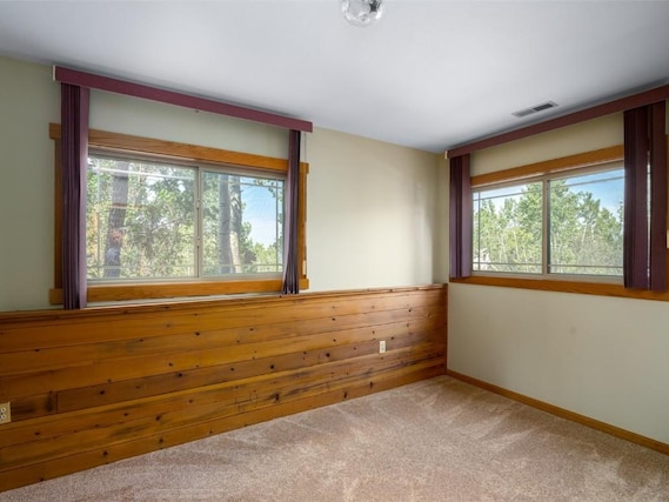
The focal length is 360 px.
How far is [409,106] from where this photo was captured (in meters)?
2.91

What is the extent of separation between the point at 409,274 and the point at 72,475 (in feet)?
10.8

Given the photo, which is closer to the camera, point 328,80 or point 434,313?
point 328,80

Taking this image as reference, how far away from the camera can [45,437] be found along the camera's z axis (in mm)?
2140

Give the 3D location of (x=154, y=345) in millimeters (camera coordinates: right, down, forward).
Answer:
(-1280, 668, 2485)

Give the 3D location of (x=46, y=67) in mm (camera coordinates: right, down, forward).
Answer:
(-1846, -1174, 2215)

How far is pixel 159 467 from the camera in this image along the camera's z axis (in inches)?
90.1

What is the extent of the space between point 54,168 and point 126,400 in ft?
5.26

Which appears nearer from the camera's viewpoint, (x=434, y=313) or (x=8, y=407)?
(x=8, y=407)

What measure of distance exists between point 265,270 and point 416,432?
180 cm

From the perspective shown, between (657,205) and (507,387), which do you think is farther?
(507,387)

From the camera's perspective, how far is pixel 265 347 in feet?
9.69

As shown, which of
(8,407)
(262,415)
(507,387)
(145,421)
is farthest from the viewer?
(507,387)

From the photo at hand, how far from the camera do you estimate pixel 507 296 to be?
3.58m

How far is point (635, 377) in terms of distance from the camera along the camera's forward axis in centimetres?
274

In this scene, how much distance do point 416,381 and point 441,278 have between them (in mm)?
1207

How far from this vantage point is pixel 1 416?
6.66 feet

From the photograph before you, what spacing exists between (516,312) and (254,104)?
305cm

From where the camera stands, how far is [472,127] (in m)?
3.42

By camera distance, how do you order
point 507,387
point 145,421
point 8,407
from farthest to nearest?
1. point 507,387
2. point 145,421
3. point 8,407

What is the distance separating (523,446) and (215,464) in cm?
219

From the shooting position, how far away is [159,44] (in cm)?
200

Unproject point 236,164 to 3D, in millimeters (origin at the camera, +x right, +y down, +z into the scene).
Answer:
(-809, -719, 2916)
